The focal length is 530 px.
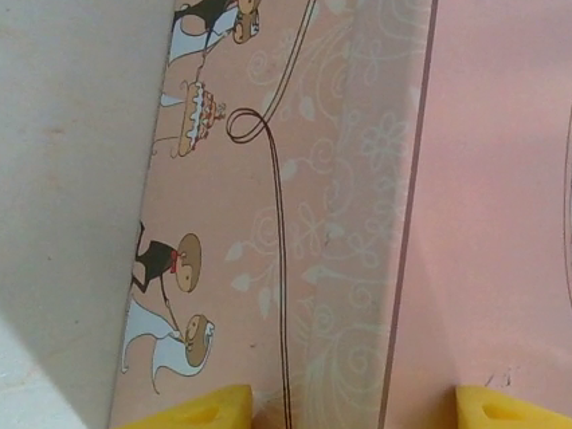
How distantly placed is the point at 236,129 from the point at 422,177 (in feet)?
0.14

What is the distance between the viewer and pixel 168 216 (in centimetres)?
12.2

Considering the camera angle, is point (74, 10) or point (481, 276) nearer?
point (481, 276)

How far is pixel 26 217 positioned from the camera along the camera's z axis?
12.3cm

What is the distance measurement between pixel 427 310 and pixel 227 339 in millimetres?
39

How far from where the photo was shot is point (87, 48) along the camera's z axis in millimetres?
129

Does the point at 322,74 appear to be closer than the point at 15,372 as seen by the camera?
Yes

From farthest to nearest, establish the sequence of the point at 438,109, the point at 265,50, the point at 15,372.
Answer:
the point at 15,372 > the point at 265,50 > the point at 438,109

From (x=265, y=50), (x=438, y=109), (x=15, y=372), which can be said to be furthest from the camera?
(x=15, y=372)

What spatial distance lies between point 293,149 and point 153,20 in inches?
2.76

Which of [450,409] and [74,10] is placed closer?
[450,409]

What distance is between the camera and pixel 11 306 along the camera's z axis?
12.2cm

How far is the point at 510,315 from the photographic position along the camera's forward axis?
9.5cm

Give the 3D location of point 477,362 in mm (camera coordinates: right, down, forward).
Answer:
(33, 26, 89)

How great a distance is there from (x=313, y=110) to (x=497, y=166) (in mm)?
34

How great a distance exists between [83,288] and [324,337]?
2.95 inches

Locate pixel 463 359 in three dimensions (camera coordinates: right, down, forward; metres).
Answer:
(0.030, 0.024, 0.086)

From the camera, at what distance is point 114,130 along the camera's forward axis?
5.30 inches

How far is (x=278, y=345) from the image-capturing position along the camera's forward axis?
88 mm

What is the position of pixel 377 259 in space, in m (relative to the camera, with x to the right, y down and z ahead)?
(0.013, 0.006, 0.074)

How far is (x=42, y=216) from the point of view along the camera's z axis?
4.92 inches

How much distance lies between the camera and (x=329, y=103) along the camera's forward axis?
8.7 centimetres
